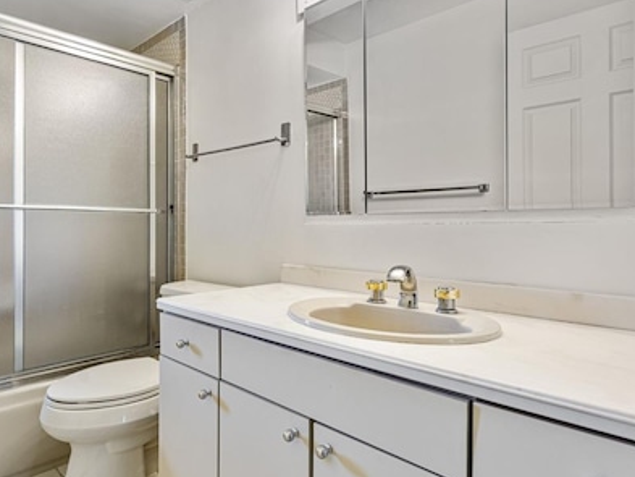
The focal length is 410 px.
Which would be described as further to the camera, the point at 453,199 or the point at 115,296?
the point at 115,296

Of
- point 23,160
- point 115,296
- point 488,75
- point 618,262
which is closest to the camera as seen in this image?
point 618,262

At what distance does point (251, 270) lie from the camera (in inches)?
74.6

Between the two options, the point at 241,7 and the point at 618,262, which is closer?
the point at 618,262

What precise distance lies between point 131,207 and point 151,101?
1.97 feet

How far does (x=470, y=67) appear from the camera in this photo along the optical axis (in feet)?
4.39

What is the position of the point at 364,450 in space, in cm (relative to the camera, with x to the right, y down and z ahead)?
(8, 41, 83)

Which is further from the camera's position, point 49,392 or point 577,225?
point 49,392

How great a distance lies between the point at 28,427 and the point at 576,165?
2.18 metres

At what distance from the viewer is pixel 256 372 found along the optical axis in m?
1.02

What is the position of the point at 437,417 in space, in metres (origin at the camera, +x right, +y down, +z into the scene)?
(0.19, 0.30, 0.73)

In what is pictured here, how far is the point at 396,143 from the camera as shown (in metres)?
1.50

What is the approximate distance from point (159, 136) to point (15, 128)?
2.38ft

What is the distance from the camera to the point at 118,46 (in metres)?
2.51

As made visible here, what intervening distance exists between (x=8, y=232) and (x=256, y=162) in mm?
1124

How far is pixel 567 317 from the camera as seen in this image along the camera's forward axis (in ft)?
3.65

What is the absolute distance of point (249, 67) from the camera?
1.87m

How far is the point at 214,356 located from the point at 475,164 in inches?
38.0

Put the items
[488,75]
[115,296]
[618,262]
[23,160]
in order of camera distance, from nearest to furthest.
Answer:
1. [618,262]
2. [488,75]
3. [23,160]
4. [115,296]

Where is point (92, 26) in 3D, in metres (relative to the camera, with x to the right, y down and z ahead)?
(-1.32, -1.24, 2.26)

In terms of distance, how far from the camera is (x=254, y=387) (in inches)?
40.2

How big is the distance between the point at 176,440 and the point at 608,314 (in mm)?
1192

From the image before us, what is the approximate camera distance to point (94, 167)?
1.94 meters
